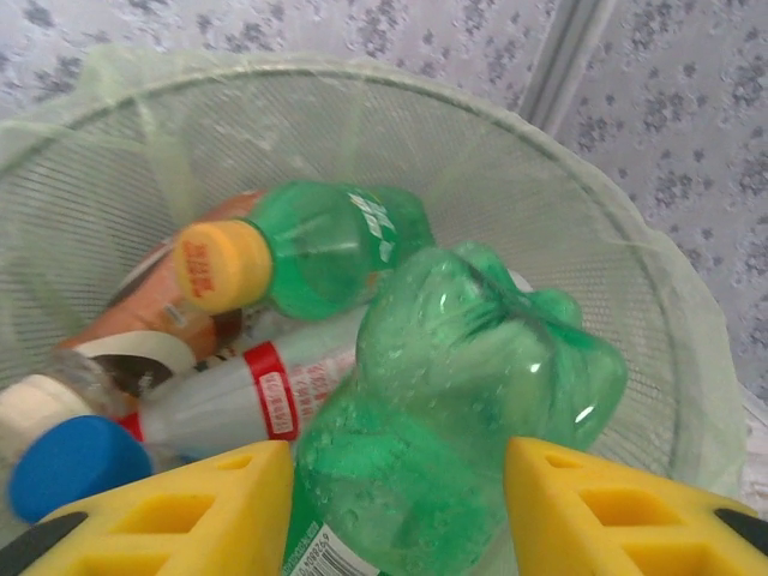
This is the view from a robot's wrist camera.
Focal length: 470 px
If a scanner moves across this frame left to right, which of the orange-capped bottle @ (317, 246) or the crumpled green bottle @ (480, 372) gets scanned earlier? The orange-capped bottle
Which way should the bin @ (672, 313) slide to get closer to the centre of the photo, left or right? Left
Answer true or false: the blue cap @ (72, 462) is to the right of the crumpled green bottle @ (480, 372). False
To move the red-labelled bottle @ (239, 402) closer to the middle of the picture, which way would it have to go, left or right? Right
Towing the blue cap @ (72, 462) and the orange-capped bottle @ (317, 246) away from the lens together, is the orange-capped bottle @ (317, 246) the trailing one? No
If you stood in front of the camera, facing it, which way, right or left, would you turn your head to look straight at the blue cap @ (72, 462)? Right
